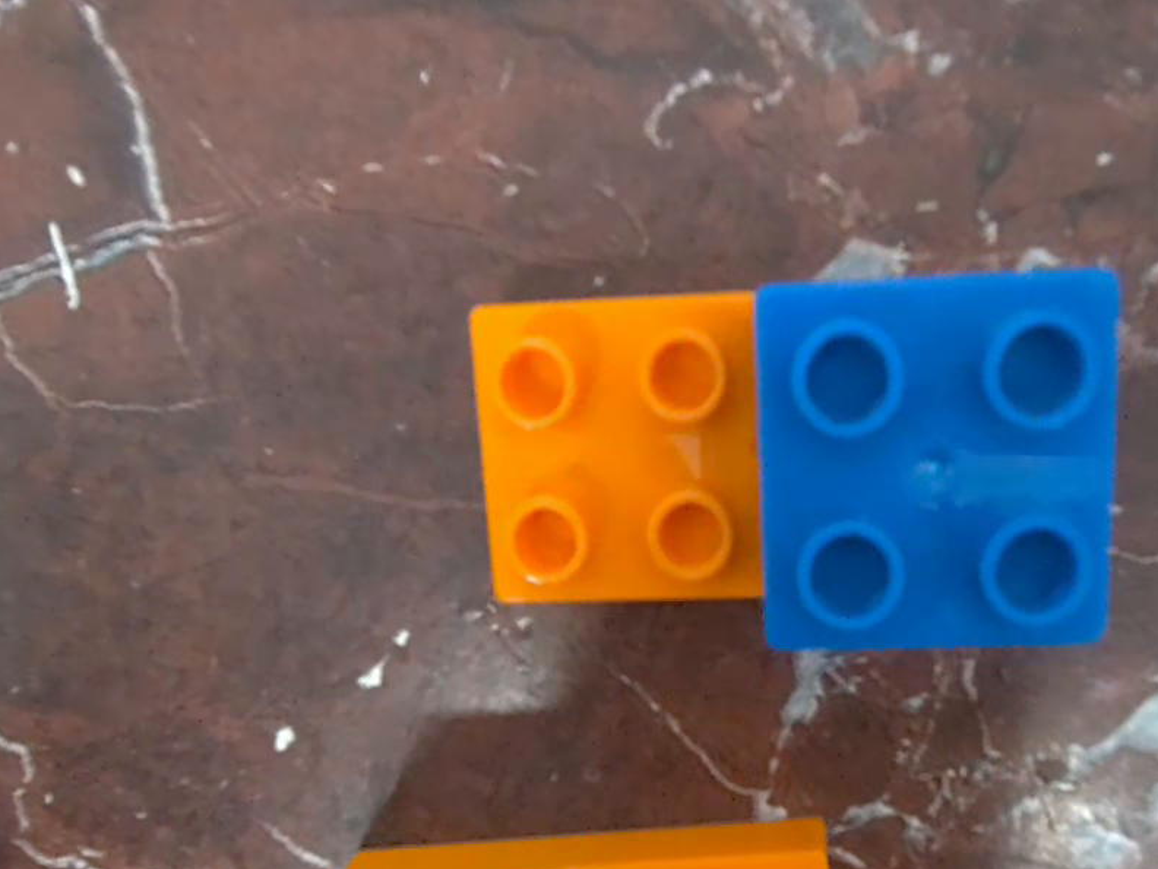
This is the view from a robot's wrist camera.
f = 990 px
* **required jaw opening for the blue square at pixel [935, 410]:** 3 centimetres.
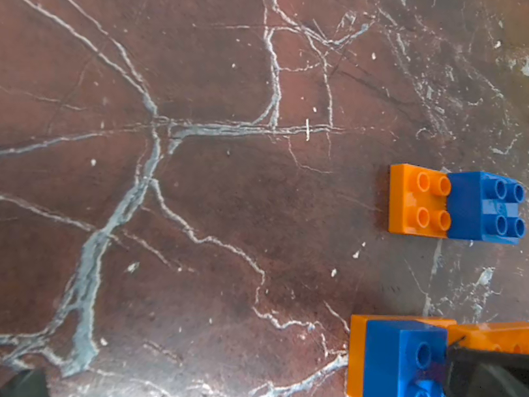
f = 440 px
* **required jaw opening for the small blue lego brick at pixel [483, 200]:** 4 centimetres.
